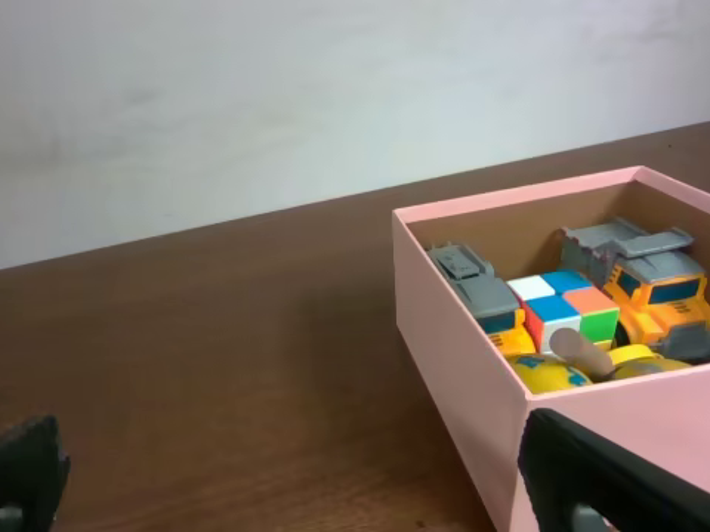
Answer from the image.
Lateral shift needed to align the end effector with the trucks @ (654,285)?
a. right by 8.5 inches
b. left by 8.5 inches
a
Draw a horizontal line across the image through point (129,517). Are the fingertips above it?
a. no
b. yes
b
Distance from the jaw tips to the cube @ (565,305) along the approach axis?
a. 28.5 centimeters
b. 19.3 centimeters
b
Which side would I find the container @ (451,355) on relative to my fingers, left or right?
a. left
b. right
b
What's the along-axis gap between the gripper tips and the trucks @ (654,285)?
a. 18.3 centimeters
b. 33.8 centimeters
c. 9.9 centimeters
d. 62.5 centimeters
a
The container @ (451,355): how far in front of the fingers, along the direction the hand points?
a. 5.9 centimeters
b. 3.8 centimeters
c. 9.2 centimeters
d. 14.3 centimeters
d
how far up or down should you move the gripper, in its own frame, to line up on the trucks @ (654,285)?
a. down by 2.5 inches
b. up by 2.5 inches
a
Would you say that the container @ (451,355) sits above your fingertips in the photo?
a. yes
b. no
a
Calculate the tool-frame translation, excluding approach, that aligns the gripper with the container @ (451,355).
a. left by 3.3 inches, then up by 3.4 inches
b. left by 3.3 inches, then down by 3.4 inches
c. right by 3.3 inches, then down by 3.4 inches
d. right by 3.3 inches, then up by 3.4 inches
c
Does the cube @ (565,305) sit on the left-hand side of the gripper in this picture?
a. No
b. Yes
a
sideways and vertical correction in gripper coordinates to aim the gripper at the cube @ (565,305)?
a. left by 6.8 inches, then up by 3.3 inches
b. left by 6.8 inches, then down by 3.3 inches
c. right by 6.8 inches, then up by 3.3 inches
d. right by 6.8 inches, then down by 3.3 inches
d
